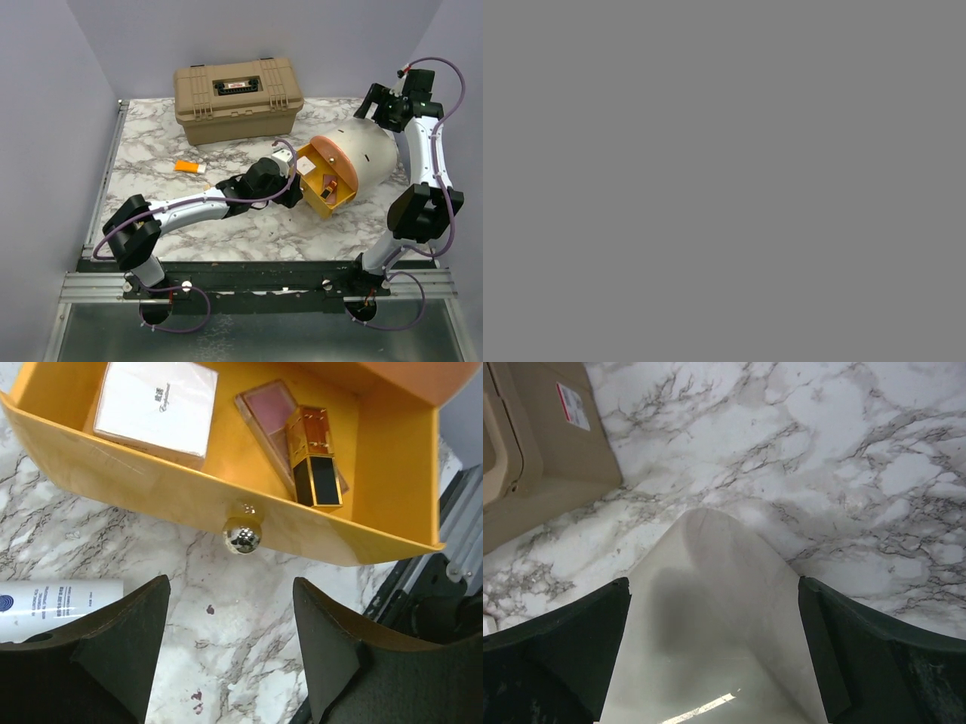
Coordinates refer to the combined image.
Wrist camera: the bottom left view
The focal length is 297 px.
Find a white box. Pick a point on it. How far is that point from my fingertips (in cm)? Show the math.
Where the fingertips would meet: pixel (230, 584), depth ≈ 14.9 cm
White box: pixel (154, 407), depth ≈ 15.0 cm
Ahead = object depth − fingertip depth = 15.0 − 14.9 = 0.1 cm
Right of the fingertips ≈ -3.9 cm
Down from the fingertips ≈ -9.0 cm
Straight-line distance = √(ahead² + right² + down²) = √(0.1² + (-3.9)² + (-9.0)²) = 9.8 cm
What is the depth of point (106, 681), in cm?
8.2
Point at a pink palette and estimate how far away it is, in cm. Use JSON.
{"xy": [264, 407], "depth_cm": 22.3}
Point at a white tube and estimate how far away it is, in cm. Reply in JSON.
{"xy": [60, 599], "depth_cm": 22.1}
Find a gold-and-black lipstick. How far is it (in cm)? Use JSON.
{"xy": [313, 456], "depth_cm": 20.1}
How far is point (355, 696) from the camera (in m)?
0.067
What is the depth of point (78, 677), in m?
0.068
